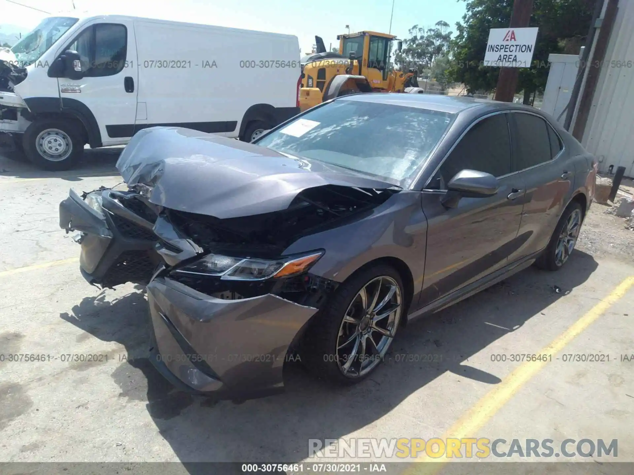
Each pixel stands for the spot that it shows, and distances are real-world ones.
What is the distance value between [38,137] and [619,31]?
36.0 ft

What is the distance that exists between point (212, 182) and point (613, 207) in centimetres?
749

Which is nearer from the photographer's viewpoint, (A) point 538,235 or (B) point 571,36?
(A) point 538,235

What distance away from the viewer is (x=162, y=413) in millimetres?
2594

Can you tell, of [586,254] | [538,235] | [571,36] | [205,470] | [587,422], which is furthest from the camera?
[571,36]

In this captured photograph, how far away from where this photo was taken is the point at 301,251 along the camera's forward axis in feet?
8.11

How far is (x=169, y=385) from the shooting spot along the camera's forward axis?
2.81 metres

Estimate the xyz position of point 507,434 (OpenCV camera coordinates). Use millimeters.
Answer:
(1091, 1129, 2678)

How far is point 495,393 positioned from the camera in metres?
3.03

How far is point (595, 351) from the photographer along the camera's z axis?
357 cm

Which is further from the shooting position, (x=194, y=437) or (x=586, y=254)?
(x=586, y=254)

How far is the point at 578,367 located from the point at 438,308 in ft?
3.59

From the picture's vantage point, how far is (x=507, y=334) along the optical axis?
372 cm

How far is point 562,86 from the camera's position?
34.3 feet

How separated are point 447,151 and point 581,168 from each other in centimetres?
234

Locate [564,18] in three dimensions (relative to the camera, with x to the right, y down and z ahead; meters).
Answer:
(9.33, -8.25, 17.62)

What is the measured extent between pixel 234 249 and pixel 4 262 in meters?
2.89

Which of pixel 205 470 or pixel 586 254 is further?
pixel 586 254

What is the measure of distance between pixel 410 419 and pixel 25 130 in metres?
7.57

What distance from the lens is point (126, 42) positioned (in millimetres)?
7816

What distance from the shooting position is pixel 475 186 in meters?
2.92

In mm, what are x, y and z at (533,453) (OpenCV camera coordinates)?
(1189, 1184, 2568)

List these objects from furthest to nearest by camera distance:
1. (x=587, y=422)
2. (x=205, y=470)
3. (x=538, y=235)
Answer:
(x=538, y=235), (x=587, y=422), (x=205, y=470)
